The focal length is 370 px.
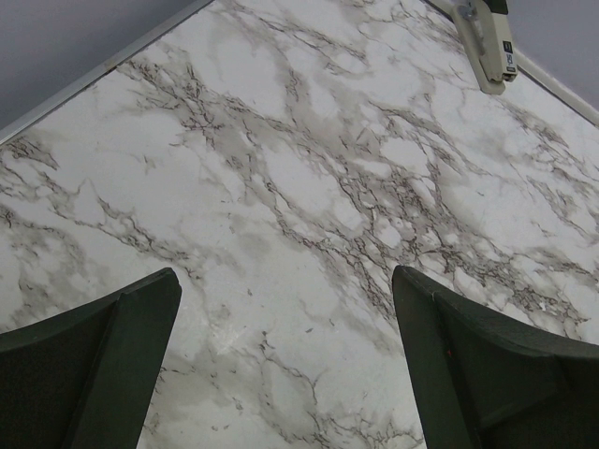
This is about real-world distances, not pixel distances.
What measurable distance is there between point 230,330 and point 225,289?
0.03 meters

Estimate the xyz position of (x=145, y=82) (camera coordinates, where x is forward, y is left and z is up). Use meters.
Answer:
(0.331, 0.143, 0.134)

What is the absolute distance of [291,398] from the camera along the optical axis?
0.27m

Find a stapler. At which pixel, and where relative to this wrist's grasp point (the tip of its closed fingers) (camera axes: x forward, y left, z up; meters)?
(487,42), offset (0.299, -0.235, 0.249)

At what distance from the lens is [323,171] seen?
347 millimetres

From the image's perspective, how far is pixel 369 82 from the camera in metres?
0.41

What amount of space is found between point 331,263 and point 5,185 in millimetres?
256

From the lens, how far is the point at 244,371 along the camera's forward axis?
26.4cm

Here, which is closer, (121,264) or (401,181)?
(121,264)

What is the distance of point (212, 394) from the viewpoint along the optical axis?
0.25 meters

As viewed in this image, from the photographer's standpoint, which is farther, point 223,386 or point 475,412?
point 223,386

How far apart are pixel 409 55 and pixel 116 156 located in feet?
1.16

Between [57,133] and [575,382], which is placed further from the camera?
[57,133]

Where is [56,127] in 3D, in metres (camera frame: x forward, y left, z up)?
(0.294, 0.200, 0.082)

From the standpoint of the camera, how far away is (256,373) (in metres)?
0.27

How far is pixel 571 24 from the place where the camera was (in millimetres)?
467

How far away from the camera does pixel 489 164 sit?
1.353 feet

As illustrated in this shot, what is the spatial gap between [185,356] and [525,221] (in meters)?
0.36
